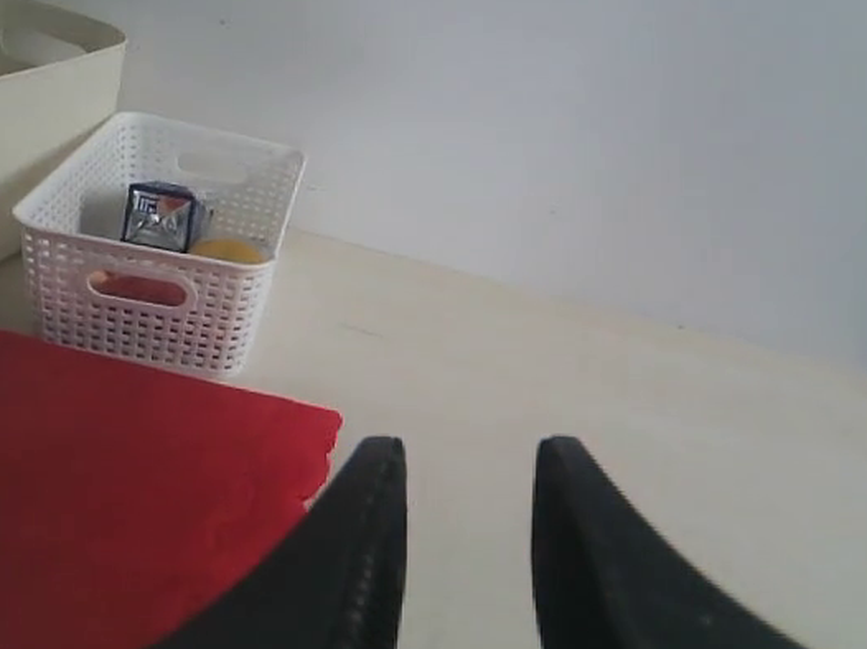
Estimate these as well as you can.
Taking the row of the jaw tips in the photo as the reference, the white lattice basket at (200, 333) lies above it.
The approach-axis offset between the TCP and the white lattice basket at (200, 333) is 0.353 metres.
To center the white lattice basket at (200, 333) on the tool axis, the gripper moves 0.160 metres to the left and 0.137 metres down.
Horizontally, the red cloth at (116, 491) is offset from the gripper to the left.
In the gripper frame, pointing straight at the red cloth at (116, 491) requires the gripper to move down.
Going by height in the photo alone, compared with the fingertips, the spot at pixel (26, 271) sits higher.
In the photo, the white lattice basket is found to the left of the gripper.
